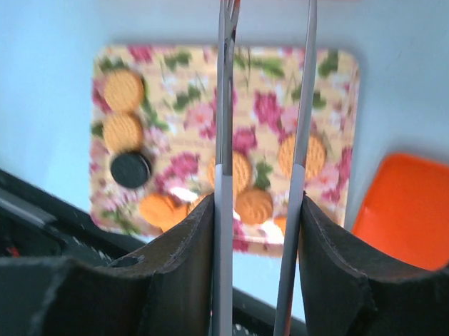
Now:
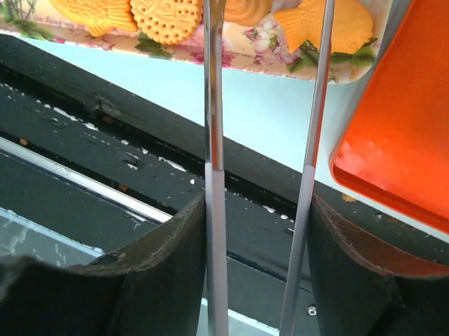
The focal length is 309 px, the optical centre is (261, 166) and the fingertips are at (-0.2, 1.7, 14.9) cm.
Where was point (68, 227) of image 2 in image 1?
out of view
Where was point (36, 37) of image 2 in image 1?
[131, 232]
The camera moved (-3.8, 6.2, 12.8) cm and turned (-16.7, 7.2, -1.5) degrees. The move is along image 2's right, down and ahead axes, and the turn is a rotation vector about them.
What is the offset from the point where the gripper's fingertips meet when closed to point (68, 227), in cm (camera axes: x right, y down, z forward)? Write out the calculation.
In image 1: out of view, so can't triangulate
Estimated depth ≈ 28.6 cm
Right of the camera ≈ -18.1 cm
Down from the camera ≈ 5.7 cm
From the fingertips = (right, down, depth) − fingertips = (-18.1, 5.7, 28.6) − (-0.2, 1.7, 14.9) = (-17.9, 4.0, 13.7) cm
Would closing now pinch that exact spot? no
